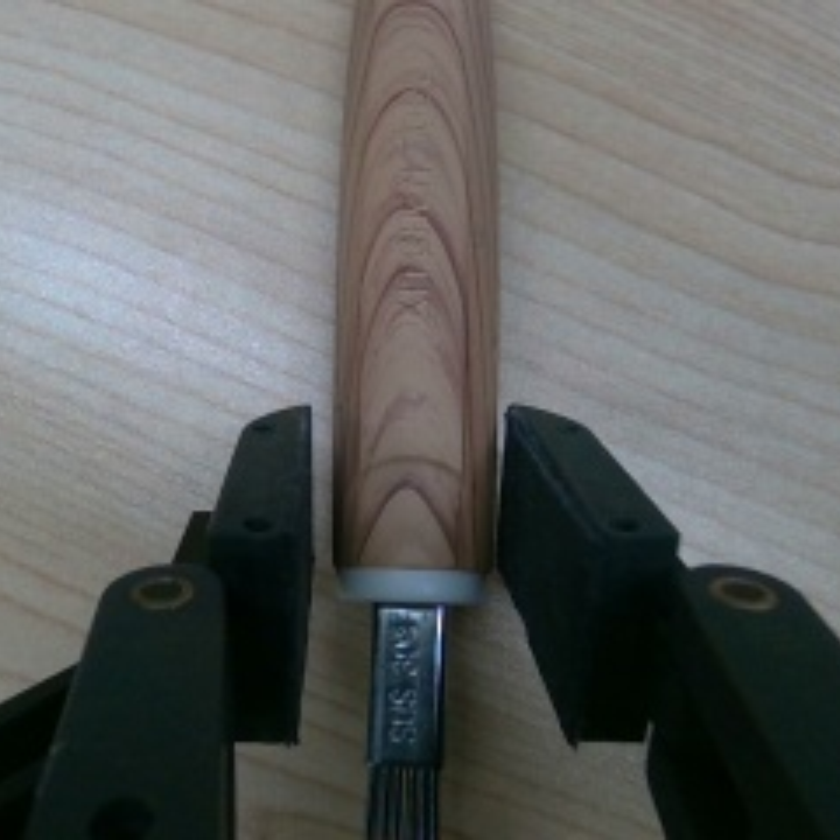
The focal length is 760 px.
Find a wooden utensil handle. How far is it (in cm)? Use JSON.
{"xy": [414, 264], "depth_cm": 9.0}
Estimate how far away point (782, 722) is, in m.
0.05
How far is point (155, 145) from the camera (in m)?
0.13
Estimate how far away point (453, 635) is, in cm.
11.4
